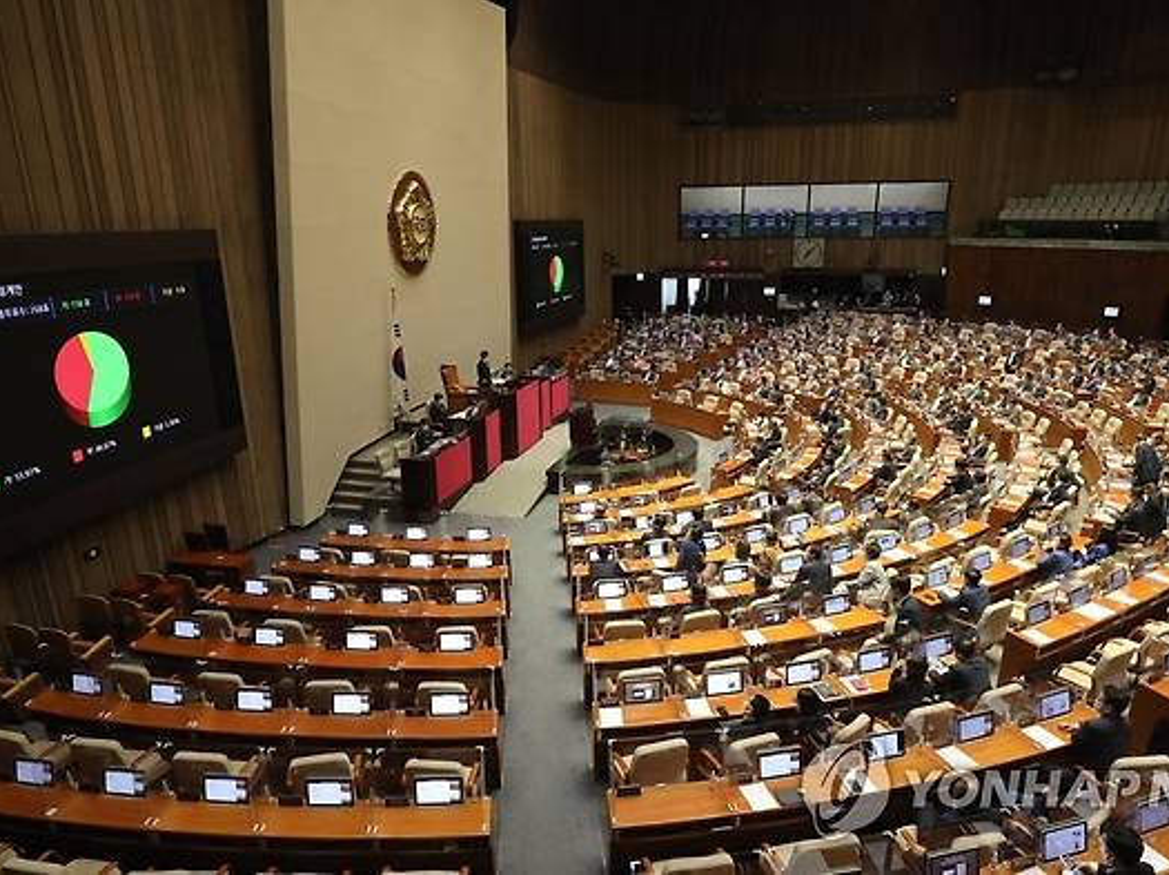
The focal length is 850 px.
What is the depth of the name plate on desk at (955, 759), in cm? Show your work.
Endpoints: (935, 751), (981, 767)
True size ~ 40.6 cm
Apparent size = sqrt((981 - 935)**2 + (767 - 751)**2) = 49 px
Distance = focal length * true size / apparent size = 850 * 40.6 / 49 = 704.3 cm
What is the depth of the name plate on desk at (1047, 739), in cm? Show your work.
Endpoints: (1021, 729), (1067, 742)
True size ~ 41.5 cm
Apparent size = sqrt((1067 - 1021)**2 + (742 - 729)**2) = 48 px
Distance = focal length * true size / apparent size = 850 * 41.5 / 48 = 734.9 cm
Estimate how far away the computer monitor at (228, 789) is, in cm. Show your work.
Endpoints: (202, 788), (248, 790)
True size ~ 36.9 cm
Apparent size = sqrt((248 - 202)**2 + (790 - 788)**2) = 46 px
Distance = focal length * true size / apparent size = 850 * 36.9 / 46 = 681.8 cm
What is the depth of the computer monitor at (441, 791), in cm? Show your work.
Endpoints: (413, 791), (463, 791)
True size ~ 39.7 cm
Apparent size = 463 - 413 = 50 px
Distance = focal length * true size / apparent size = 850 * 39.7 / 50 = 674.9 cm
